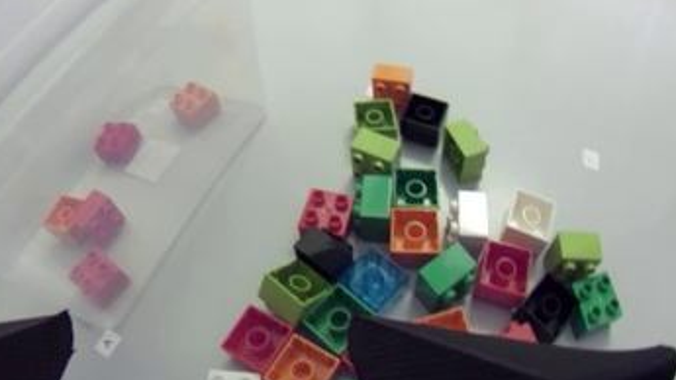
### which is deeper point [20, 341] or point [132, 337]
(A) point [20, 341] (B) point [132, 337]
(B) point [132, 337]

### camera distance: point [247, 300] less than point [112, 263]?
(A) Yes (B) No
(B) No

### quick q: point [53, 102] farther from cam than point [102, 355]?
(A) No (B) Yes
(A) No

### Estimate how far from the lens point [453, 46] is.
(A) 2816 millimetres (B) 414 millimetres (C) 784 millimetres (D) 1486 millimetres
(B) 414 millimetres

### Can you measure point [20, 341] to point [102, 355]?
(A) 239 millimetres (B) 114 millimetres
(A) 239 millimetres

### If I drew a straight line from point [132, 337] to point [53, 102], how long would it be?
(A) 181 millimetres (B) 98 millimetres
(A) 181 millimetres

